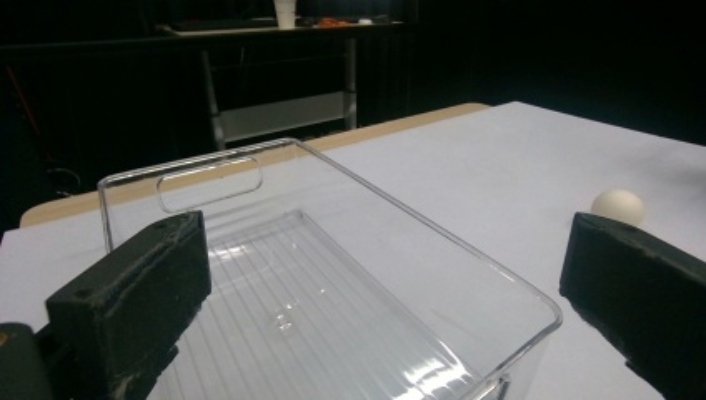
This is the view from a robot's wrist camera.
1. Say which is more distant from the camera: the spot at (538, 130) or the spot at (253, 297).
the spot at (538, 130)
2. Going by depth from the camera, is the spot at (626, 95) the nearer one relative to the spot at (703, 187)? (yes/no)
no
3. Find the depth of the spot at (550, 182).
43.5 centimetres
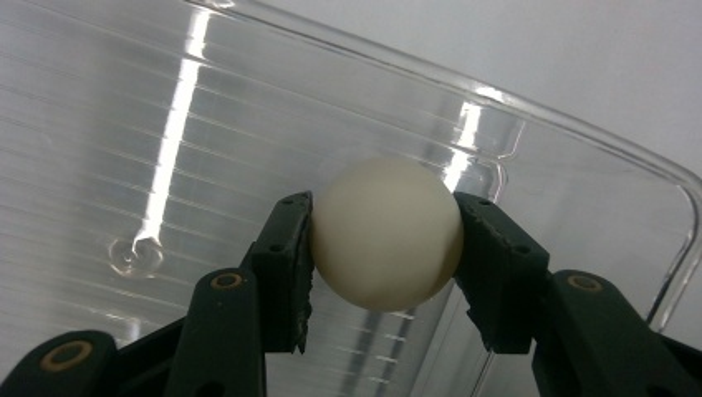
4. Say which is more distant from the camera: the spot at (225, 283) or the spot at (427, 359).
the spot at (427, 359)
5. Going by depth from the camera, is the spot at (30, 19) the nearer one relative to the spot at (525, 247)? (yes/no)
no
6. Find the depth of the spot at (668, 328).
16.9 centimetres
